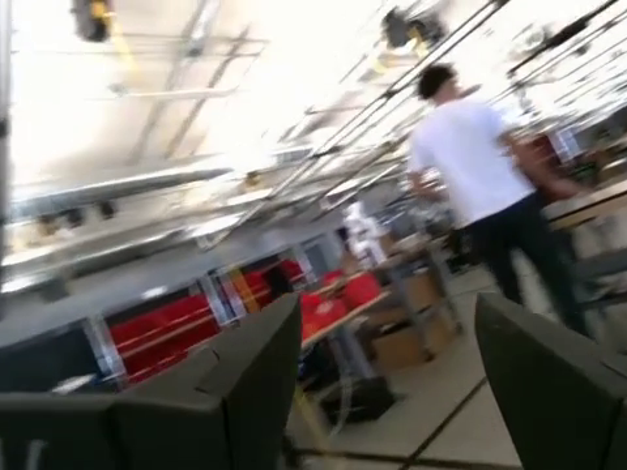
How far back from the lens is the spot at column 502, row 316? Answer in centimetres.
~8.7 cm.

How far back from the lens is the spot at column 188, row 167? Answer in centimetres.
~406.9 cm.

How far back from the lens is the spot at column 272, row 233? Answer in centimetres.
~531.3 cm.

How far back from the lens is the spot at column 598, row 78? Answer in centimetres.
~306.7 cm.

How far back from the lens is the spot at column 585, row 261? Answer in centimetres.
~235.2 cm.

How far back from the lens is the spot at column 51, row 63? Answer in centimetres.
~252.1 cm.

